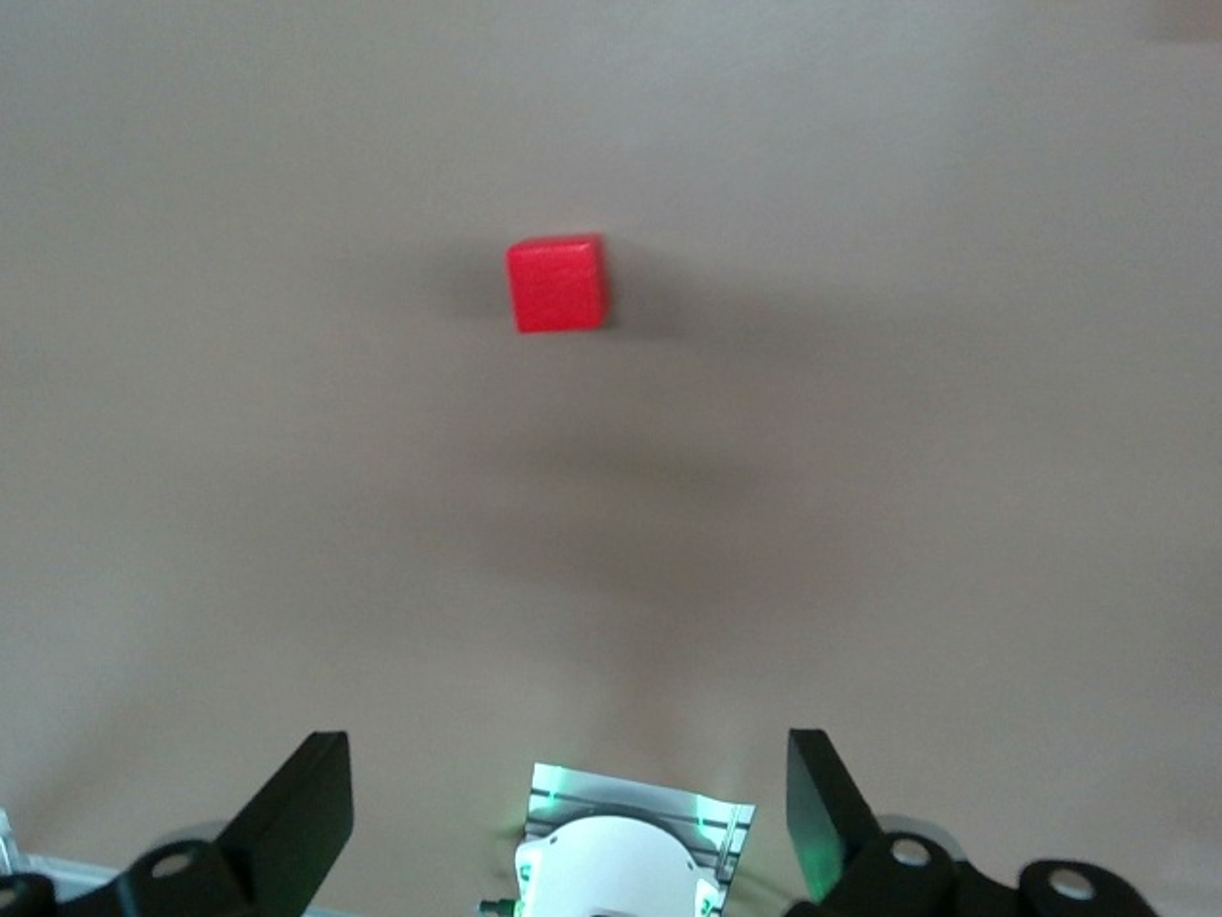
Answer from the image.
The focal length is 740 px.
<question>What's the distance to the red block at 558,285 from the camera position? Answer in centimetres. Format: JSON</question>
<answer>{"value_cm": 41.5}</answer>
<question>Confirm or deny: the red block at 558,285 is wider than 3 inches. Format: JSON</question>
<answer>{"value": false}</answer>
